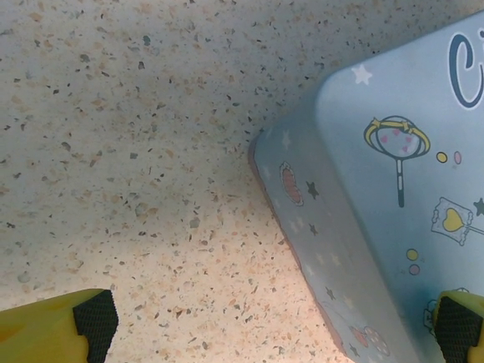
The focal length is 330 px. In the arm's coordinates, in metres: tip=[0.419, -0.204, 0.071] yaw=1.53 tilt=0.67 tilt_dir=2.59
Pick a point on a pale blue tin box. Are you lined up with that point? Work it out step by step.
Pale blue tin box: pixel (392, 197)
Spot straight below the gripper: (226, 274)
Offset right in the image ≈ 0.029 m
Offset up in the image ≈ 0.031 m
Image right, in the arm's axes = (cos(yaw), sin(yaw)) = (cos(1.53), sin(1.53)) = (0.041, 0.999)
Image up, in the arm's axes = (-sin(yaw), cos(yaw)) = (-0.999, 0.041)
Move = offset right × image right + offset up × image up = 0.029 × (0.041, 0.999) + 0.031 × (-0.999, 0.041) = (-0.030, 0.030) m
Goal = tip + move = (0.419, -0.204) + (-0.030, 0.030) = (0.389, -0.174) m
Length of the move = √((-0.030)² + 0.030²) = 0.042 m
Lined up (within 0.02 m)? 0.042 ≥ 0.02, so no
